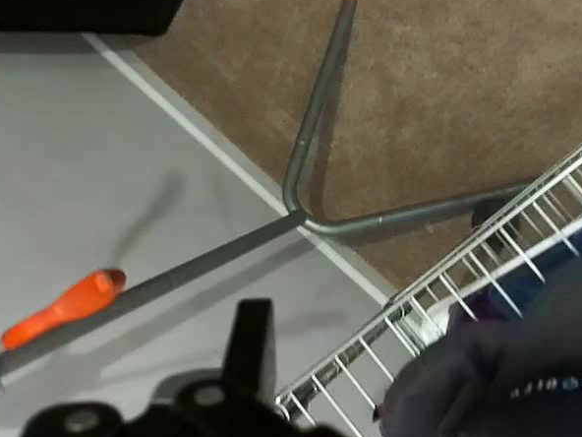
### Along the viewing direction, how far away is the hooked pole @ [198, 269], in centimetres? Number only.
104.3

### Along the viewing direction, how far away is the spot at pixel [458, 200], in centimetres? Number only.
138.8

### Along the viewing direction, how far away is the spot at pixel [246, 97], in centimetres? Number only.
176.5

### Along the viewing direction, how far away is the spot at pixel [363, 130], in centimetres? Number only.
165.1

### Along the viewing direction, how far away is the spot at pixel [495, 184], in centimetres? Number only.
153.9

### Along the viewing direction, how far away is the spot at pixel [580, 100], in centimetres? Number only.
143.3

